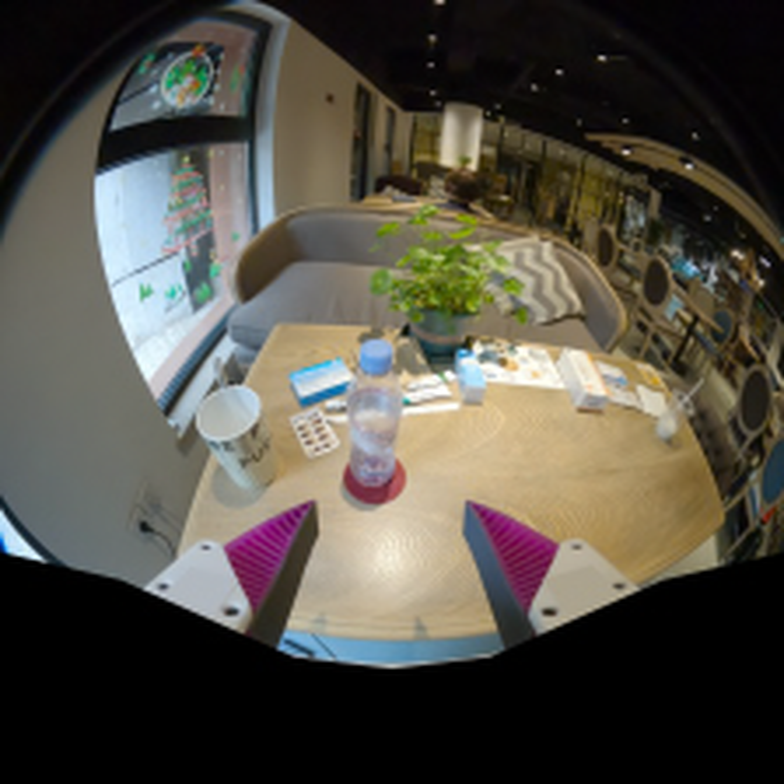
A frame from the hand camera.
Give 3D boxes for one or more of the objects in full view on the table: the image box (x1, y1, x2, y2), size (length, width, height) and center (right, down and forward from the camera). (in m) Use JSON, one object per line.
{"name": "white paper cup", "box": [196, 385, 276, 490], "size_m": [0.100, 0.091, 0.128], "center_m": [-0.204, 0.070, 0.377]}
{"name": "blue medicine box", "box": [290, 357, 354, 406], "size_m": [0.103, 0.070, 0.027], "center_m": [-0.129, -0.015, 0.546]}

